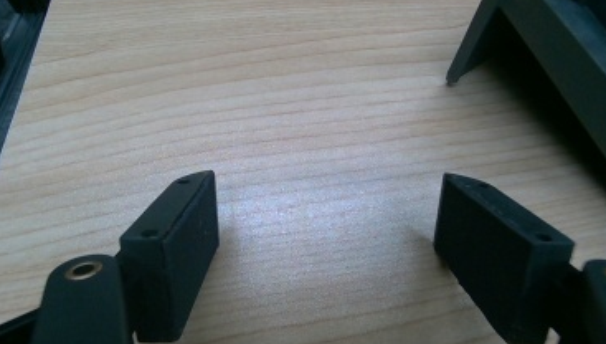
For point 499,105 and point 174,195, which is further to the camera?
point 499,105

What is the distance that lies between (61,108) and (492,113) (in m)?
0.164

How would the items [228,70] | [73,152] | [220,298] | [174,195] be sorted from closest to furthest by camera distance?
[174,195]
[220,298]
[73,152]
[228,70]

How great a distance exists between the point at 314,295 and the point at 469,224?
0.157ft

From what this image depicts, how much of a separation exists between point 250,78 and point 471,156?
88 millimetres

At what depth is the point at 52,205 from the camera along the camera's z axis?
0.114 m

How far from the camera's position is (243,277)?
0.344ft

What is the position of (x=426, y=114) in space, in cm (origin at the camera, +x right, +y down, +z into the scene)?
(4.7, -2.2, 13.7)

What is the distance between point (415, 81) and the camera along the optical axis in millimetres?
145

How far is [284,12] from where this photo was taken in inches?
6.34

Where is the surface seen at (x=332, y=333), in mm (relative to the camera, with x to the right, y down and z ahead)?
(8, 44, 98)

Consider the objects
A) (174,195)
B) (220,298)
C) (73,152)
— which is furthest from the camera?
(73,152)

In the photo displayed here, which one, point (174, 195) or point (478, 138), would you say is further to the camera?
point (478, 138)

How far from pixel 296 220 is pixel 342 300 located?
2.8 centimetres

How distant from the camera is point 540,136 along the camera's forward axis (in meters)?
0.134

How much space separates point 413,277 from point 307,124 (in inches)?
2.48

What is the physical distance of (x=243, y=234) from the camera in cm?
11.1

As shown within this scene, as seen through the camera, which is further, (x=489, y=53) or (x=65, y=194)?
(x=489, y=53)

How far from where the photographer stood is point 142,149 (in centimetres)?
12.5

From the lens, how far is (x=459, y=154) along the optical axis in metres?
0.129

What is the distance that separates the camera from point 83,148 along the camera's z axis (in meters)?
0.124

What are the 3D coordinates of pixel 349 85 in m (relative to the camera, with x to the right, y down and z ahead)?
(0.018, -0.034, 0.142)

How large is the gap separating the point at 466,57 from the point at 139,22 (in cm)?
13.5
